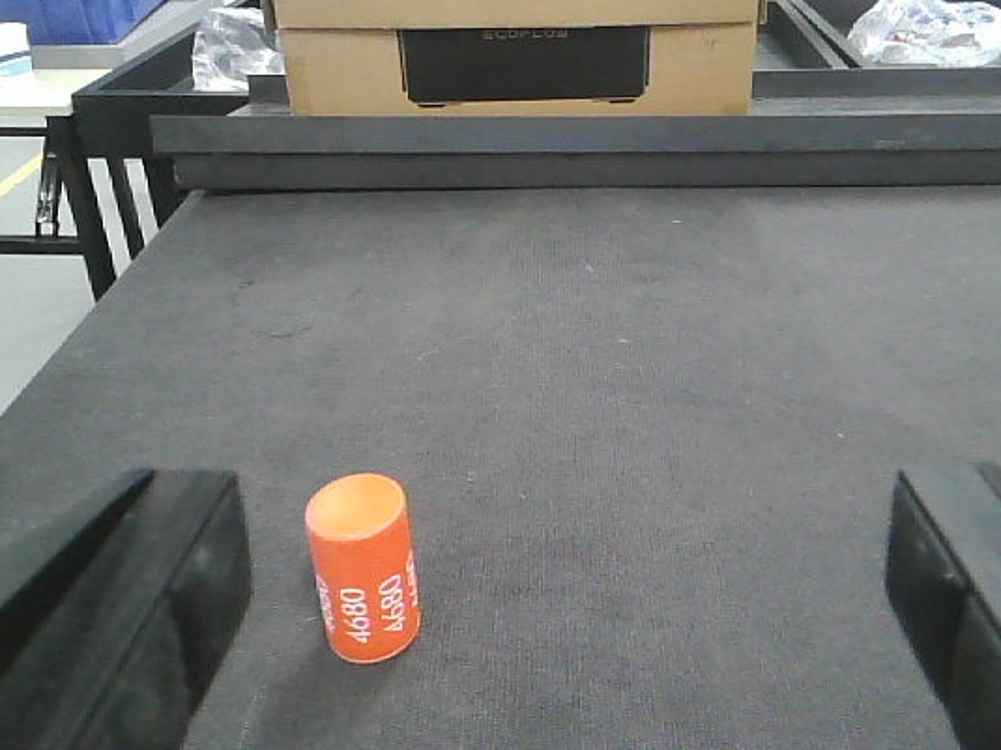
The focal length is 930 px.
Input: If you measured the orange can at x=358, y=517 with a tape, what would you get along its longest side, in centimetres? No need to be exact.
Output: Approx. 9 cm.
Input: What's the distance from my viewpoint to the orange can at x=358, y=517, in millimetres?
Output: Approx. 423 mm.
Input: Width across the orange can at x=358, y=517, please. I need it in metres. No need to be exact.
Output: Approx. 0.04 m.
